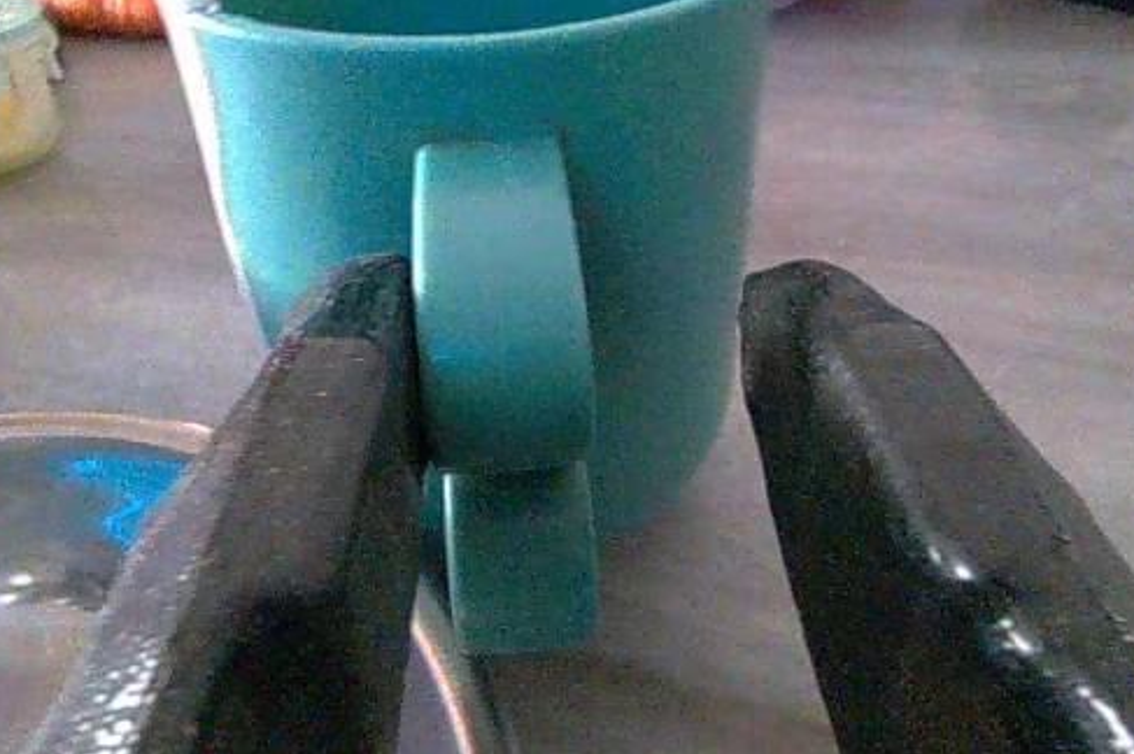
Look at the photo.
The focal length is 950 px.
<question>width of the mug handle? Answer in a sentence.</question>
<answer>The mug handle is roughly 1.6 cm across.</answer>
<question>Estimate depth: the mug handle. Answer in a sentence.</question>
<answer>The depth of the mug handle is 8.7 cm.</answer>
